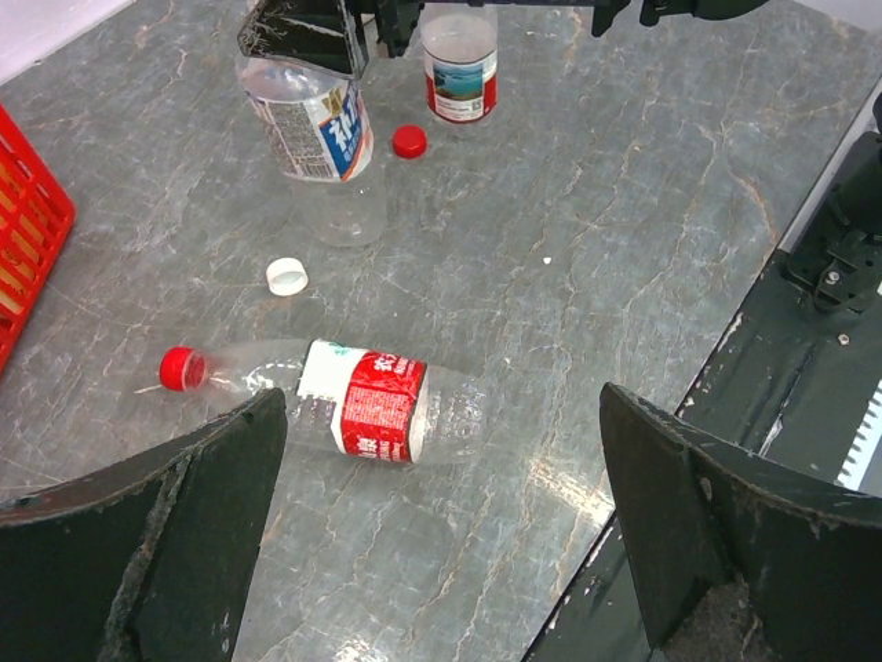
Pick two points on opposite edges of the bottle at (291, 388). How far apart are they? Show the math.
Real size ≈ 22.6 cm
Edge pixels: (162, 363), (485, 427)
Size in pixels = √((485 − 162)² + (427 − 363)²) = 329 px
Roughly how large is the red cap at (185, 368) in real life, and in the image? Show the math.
Real size ≈ 3.0 cm
Edge pixels: (160, 368), (206, 368)
Size in pixels = 206 − 160 = 46 px
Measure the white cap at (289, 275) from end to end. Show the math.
Real size ≈ 3.1 cm
Edge pixels: (267, 283), (305, 270)
Size in pixels = √((305 − 267)² + (283 − 270)²) = 40 px
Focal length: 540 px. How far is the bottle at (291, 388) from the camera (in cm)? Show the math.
Depth = focal length × real size / size in pixels = 540 × 22.6 / 329 = 37.1 cm
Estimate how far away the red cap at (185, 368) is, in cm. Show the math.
Depth = focal length × real size / size in pixels = 540 × 3.0 / 46 = 35.2 cm
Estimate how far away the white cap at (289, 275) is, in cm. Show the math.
Depth = focal length × real size / size in pixels = 540 × 3.1 / 40 = 41.9 cm
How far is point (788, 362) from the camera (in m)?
0.418
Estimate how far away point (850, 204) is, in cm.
44.7
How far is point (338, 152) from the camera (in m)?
0.359
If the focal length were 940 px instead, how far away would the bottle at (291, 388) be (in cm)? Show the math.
Depth = focal length × real size / size in pixels = 940 × 22.6 / 329 = 64.6 cm
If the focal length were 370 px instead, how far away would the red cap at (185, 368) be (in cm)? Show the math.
Depth = focal length × real size / size in pixels = 370 × 3.0 / 46 = 24.1 cm
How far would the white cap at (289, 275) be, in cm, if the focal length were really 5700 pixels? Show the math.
Depth = focal length × real size / size in pixels = 5700 × 3.1 / 40 = 441.8 cm
